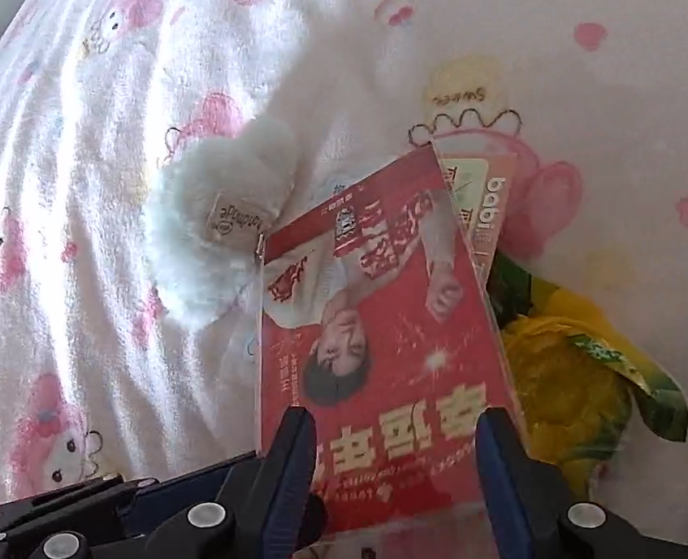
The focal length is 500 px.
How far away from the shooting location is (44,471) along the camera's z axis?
241 millimetres

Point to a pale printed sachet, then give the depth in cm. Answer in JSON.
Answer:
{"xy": [482, 197], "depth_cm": 17.0}

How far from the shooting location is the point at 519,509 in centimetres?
7.9

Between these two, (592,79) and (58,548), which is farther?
(592,79)

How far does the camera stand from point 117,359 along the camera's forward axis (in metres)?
0.258

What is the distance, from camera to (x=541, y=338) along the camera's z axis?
15.3 centimetres

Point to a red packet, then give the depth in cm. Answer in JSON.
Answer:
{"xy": [376, 319], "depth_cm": 16.5}

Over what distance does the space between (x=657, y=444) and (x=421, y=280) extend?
0.346ft

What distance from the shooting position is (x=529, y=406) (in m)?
0.148

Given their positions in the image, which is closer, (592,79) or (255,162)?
(592,79)

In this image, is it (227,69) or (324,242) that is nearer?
(324,242)

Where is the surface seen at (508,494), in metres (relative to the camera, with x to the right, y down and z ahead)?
(0.030, 0.041, 0.085)

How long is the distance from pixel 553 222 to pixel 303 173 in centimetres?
11.8

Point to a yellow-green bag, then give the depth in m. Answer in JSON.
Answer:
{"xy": [571, 384], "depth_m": 0.148}

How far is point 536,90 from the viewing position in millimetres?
199

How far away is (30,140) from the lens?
1.141ft

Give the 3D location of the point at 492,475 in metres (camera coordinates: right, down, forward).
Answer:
(0.030, 0.041, 0.096)

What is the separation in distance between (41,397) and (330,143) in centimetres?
22.7

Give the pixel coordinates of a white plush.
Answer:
[222, 222]

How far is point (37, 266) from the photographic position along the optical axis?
0.975 feet

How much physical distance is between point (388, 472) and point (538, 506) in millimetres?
62
